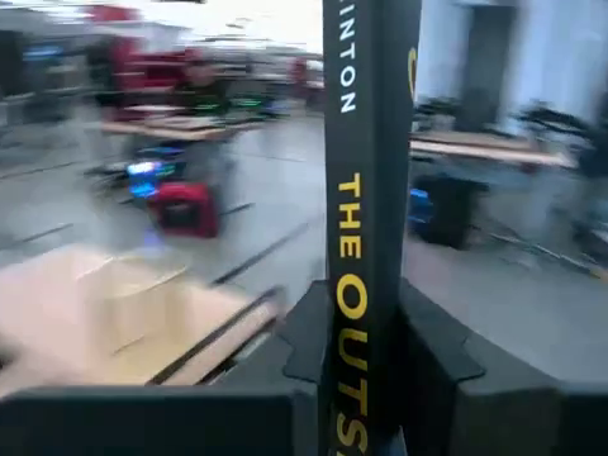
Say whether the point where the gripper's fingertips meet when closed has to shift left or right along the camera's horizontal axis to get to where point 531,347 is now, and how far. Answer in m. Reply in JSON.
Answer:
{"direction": "right", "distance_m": 1.176}

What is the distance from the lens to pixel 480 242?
327.3 centimetres

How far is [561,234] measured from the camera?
10.660 ft

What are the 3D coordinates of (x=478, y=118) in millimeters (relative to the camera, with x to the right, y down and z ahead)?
(1524, -958, 3497)

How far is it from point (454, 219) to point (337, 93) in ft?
10.799

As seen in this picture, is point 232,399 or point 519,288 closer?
point 232,399

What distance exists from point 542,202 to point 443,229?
93.3cm

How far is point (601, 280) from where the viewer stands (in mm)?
2726

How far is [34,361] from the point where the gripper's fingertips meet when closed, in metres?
0.433

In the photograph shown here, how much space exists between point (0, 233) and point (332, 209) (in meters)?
3.432

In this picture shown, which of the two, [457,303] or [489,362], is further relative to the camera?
[457,303]

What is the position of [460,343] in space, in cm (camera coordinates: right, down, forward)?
(2.6, 2.0, 6.8)

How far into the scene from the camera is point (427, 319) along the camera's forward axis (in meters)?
0.077

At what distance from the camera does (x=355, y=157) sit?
0.080 meters

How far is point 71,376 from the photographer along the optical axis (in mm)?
394

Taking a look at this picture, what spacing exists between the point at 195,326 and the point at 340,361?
0.419 meters

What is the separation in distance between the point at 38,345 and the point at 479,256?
10.089 ft

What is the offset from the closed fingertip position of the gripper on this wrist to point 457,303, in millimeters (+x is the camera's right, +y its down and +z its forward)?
(929, 443, 2352)

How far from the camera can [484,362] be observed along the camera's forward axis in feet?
0.202

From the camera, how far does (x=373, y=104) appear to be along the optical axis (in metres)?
0.076

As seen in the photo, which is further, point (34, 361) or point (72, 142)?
point (72, 142)

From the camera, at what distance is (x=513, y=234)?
11.214 feet

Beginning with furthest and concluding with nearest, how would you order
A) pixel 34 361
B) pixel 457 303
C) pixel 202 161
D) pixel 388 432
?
pixel 202 161 > pixel 457 303 > pixel 34 361 > pixel 388 432

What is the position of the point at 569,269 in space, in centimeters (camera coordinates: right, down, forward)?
(194.2, 30.1, 287.8)

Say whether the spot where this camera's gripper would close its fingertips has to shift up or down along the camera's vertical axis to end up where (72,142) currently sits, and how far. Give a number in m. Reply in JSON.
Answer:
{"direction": "up", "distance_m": 0.899}

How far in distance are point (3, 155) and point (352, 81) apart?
5.084 meters

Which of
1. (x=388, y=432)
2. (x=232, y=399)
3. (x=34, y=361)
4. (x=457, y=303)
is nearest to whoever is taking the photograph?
(x=232, y=399)
